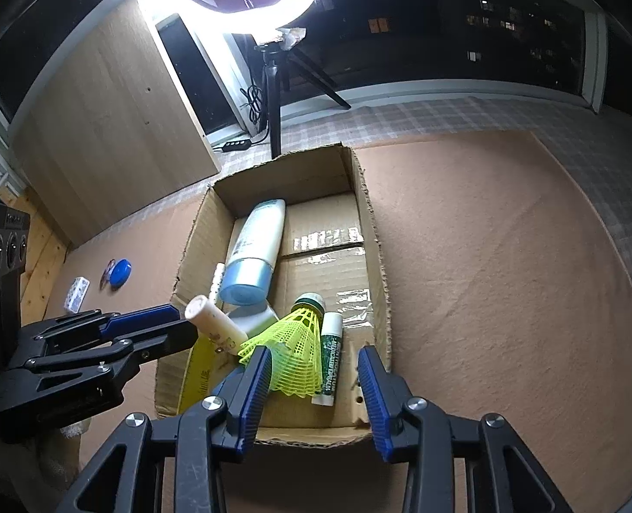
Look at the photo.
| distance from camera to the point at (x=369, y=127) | 0.399 m |
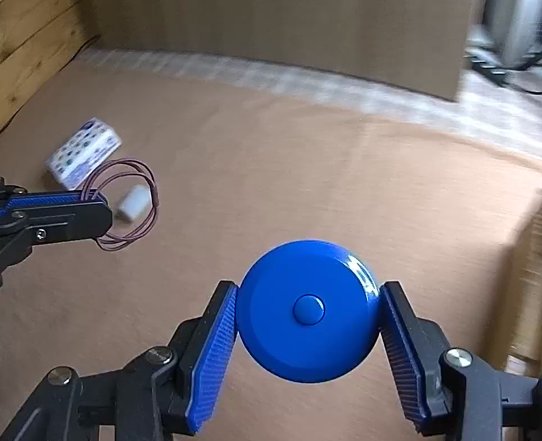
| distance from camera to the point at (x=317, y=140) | 0.299 m |
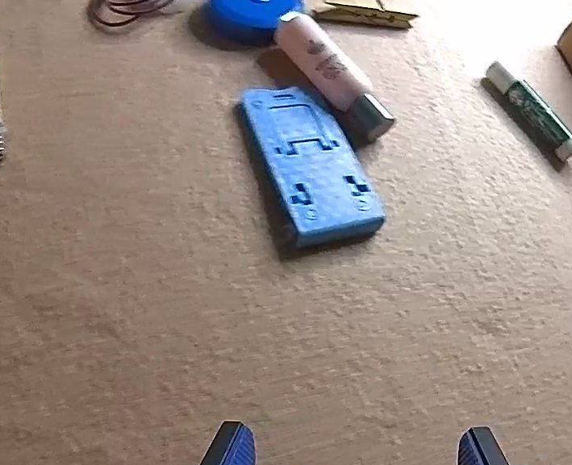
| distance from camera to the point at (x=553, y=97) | 0.283 m |
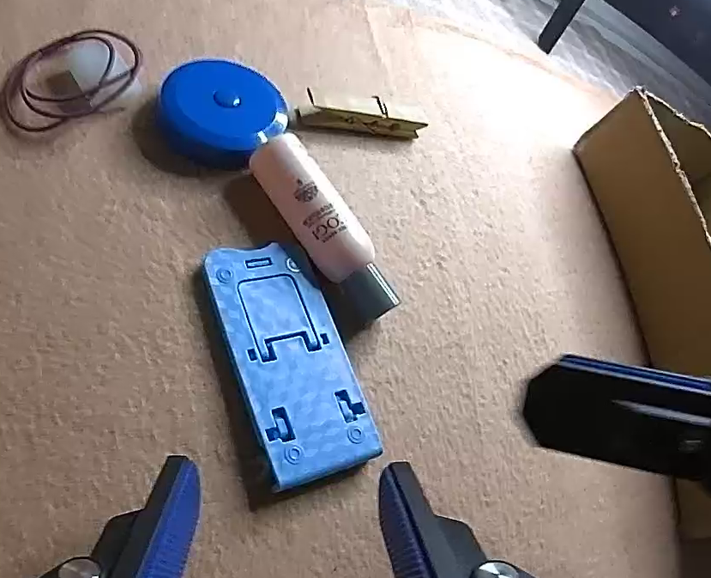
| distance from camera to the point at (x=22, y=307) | 0.132 m |
